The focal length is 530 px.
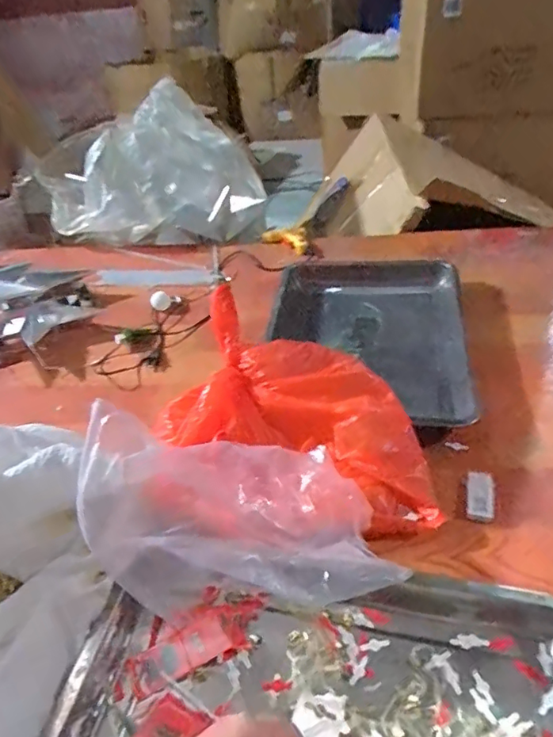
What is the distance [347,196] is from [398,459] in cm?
104.3

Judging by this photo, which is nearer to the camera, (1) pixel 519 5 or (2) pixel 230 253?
(2) pixel 230 253

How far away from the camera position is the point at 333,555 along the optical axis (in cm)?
56.7

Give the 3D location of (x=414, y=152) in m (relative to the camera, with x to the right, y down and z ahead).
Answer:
(0.499, -0.779, 1.925)

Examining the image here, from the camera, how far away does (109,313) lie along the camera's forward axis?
3.610 ft

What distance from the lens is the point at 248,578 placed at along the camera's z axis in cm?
56.9

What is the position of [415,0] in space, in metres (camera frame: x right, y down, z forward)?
(0.417, -1.103, 1.600)

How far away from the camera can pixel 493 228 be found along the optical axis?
3.868ft

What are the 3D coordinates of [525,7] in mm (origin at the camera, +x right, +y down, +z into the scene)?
(676, -979, 1448)

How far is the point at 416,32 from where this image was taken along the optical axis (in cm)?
165.9

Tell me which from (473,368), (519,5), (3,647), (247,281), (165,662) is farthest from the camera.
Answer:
(519,5)

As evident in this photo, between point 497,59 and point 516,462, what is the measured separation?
140.1 cm

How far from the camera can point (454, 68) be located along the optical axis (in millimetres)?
1666

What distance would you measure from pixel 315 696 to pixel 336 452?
262 mm

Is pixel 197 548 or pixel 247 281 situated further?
pixel 247 281

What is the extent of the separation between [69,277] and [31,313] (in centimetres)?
16.4

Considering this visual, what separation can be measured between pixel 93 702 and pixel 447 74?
1864mm

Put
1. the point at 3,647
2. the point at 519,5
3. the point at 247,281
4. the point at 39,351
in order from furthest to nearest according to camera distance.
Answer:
the point at 519,5
the point at 247,281
the point at 39,351
the point at 3,647

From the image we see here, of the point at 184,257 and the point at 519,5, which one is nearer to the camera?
the point at 184,257

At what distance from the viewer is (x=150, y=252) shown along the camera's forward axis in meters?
1.337

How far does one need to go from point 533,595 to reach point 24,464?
0.558 meters

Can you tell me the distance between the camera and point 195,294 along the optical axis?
3.947ft

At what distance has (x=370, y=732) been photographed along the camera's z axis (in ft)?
1.647
